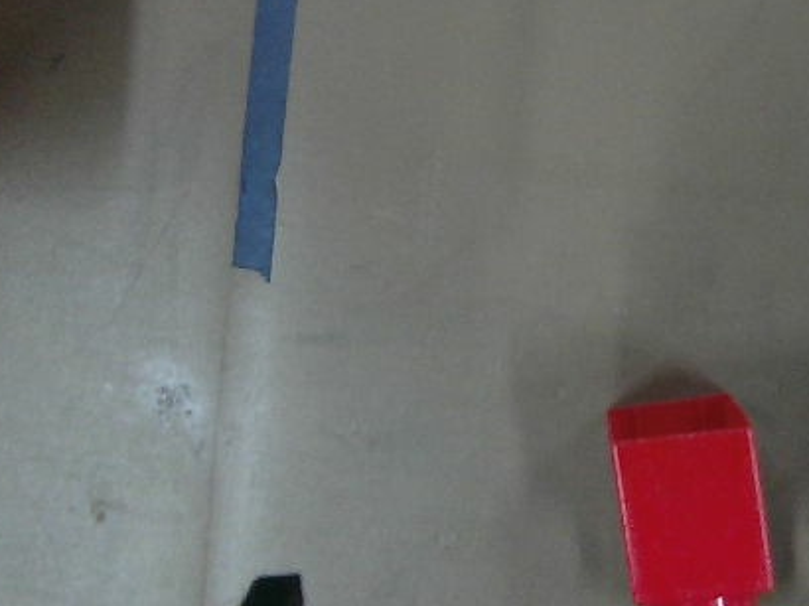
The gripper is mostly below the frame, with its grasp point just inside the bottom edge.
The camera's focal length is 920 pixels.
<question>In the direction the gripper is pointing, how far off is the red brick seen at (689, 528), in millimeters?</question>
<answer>38</answer>
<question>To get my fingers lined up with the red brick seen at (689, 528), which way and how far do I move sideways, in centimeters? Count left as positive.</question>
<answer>-2.7</answer>
